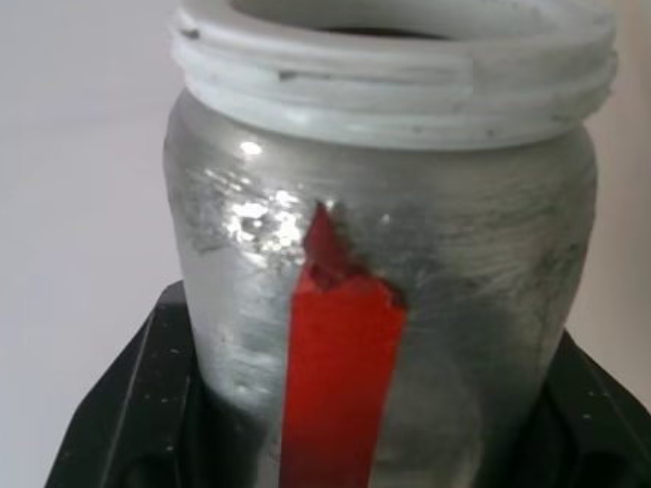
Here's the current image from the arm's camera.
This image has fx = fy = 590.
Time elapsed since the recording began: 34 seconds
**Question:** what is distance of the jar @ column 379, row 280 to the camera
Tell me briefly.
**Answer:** Looking through the camera, the jar @ column 379, row 280 is about 54 mm away.

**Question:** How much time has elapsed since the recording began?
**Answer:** 34 seconds

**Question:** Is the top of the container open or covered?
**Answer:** It is open

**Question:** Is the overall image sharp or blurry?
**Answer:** Blurry

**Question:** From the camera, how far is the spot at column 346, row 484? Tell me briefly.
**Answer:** In camera coordinates, the spot at column 346, row 484 has a depth of 64 mm.

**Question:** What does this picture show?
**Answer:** A close-up of a scuffed silver-grey container with a white rim and a red strip on its side, with dark gripper parts on either side of it.

